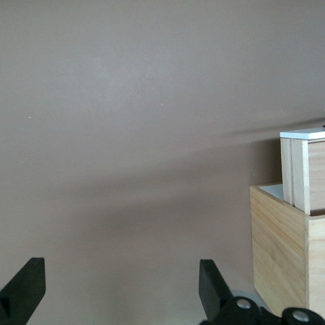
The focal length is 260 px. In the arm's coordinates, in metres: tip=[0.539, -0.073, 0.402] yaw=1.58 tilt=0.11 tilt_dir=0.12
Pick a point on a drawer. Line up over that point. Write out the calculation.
Drawer: pixel (319, 170)
Going straight down, the gripper lands at: (132, 156)
Gap right in the image ≈ 0.328 m
Gap up in the image ≈ -0.010 m
Image right, in the arm's axes = (cos(yaw), sin(yaw)) = (cos(1.58), sin(1.58)) = (-0.009, 1.000)
Image up, in the arm's axes = (-sin(yaw), cos(yaw)) = (-1.000, -0.009)
Move = gap right × image right + gap up × image up = 0.328 × (-0.009, 1.000) + (-0.010) × (-1.000, -0.009) = (0.007, 0.328) m
Target = tip + move = (0.539, -0.073) + (0.007, 0.328) = (0.546, 0.255) m
Length of the move = √(0.007² + 0.328²) = 0.328 m
Lined up already (within 0.02 m)? 0.328 ≥ 0.02, so no
